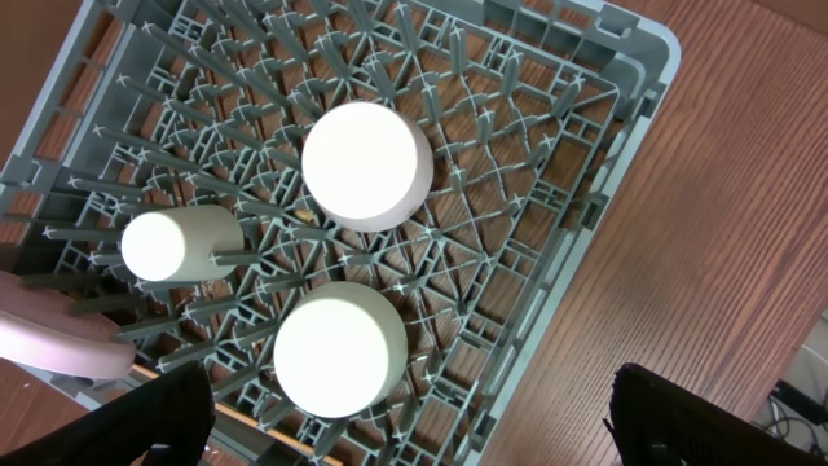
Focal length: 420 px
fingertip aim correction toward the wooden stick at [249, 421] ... left: 162mm; down: 274mm
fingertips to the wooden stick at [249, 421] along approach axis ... 227mm
